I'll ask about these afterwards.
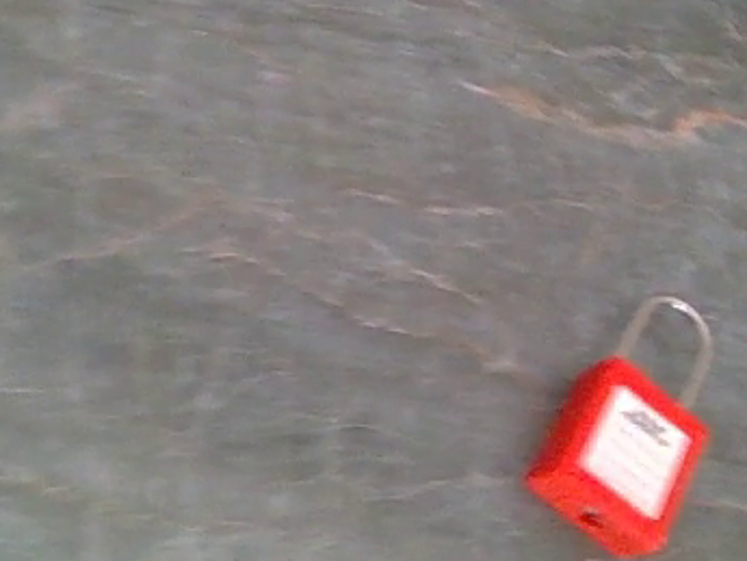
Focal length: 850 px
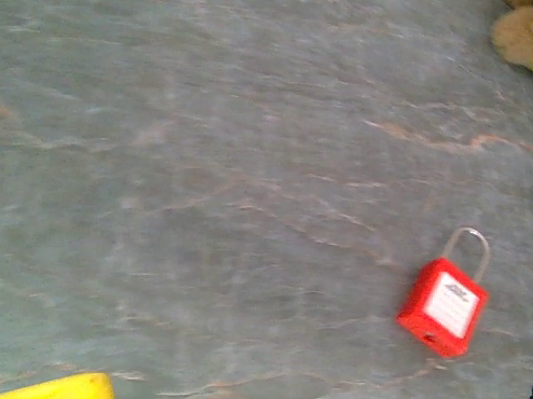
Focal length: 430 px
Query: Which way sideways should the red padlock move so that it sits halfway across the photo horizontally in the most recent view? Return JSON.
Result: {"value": "left"}
